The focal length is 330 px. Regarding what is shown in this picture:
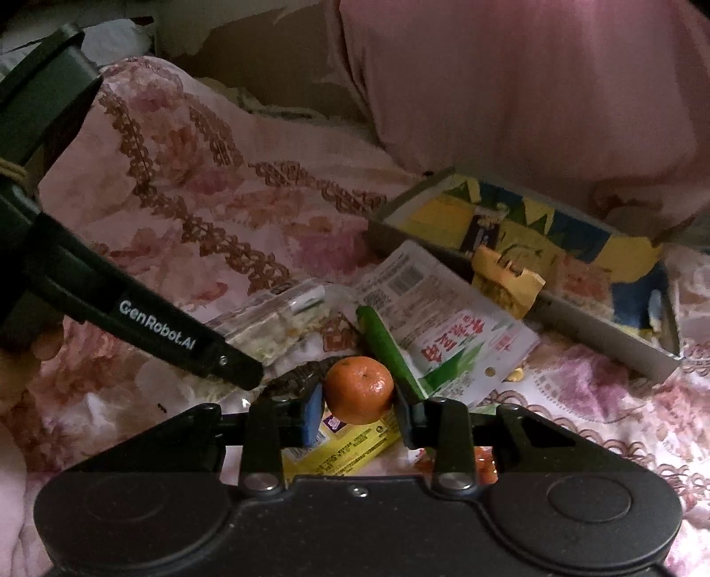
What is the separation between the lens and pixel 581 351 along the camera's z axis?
24.7 cm

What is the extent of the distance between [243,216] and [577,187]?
24.50 inches

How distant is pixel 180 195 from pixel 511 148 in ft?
2.052

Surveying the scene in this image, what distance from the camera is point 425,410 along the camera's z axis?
104 millimetres

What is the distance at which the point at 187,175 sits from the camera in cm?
48.6

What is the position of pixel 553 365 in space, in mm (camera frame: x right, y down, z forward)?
(164, 50, 243)

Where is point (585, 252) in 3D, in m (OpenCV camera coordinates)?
(0.321, -0.076, 0.385)

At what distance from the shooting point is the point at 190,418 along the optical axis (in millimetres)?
80

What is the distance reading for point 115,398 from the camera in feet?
0.634

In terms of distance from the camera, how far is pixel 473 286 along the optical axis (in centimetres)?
27.6

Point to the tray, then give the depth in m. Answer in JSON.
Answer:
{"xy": [599, 329], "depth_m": 0.240}

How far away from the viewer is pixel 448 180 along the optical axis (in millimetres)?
484

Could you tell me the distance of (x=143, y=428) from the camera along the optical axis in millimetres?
182

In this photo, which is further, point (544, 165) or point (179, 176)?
point (544, 165)

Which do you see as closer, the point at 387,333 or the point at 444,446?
the point at 444,446

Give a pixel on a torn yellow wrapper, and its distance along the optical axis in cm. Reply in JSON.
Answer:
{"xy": [506, 280], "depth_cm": 25.4}

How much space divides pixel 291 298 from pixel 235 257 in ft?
0.504

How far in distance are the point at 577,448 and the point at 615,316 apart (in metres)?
0.331

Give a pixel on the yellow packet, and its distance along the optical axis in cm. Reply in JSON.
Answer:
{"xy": [342, 448], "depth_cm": 18.8}

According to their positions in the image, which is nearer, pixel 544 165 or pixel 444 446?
pixel 444 446
